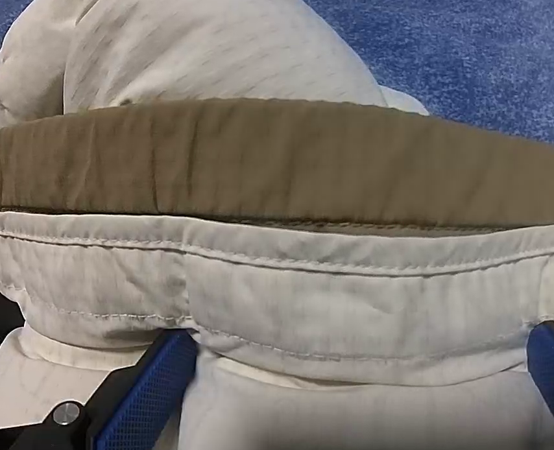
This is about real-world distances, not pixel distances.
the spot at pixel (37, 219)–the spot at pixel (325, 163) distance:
8.1 centimeters
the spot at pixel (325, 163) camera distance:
8.6 centimeters
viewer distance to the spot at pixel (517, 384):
9.0 centimeters
